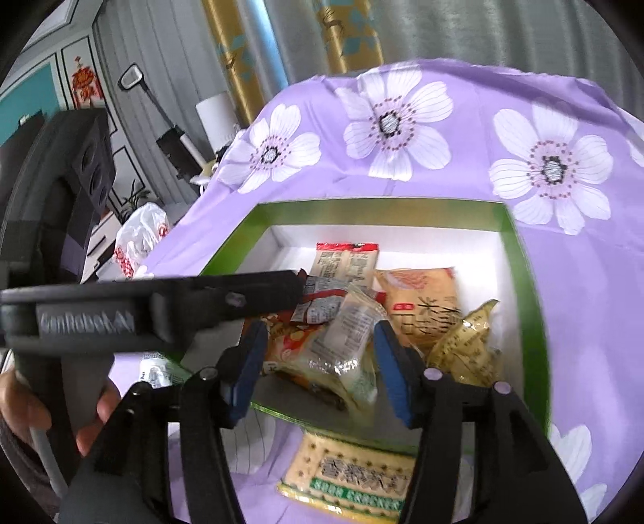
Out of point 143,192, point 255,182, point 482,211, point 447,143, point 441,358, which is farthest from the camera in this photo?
point 143,192

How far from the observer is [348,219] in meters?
0.254

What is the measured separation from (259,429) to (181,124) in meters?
1.645

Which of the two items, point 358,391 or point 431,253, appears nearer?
point 358,391

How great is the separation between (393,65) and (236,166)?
15.58 inches

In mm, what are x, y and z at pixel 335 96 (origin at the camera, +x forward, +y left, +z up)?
(400, -24, 321)

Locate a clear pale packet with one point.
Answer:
(346,343)

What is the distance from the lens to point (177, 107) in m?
1.089

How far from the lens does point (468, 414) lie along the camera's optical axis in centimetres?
6.2

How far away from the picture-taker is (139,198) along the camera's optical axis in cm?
175.8

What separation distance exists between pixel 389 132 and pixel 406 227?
247 millimetres

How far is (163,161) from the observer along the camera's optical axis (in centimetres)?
149.9

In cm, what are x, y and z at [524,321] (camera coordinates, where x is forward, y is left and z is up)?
(12.2, -13.5, -3.9)

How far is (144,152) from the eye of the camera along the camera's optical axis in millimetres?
1538

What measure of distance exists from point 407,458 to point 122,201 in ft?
8.222

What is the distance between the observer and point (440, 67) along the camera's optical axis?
0.279 m

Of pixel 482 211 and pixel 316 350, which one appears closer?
pixel 316 350

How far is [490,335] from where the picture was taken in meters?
0.166
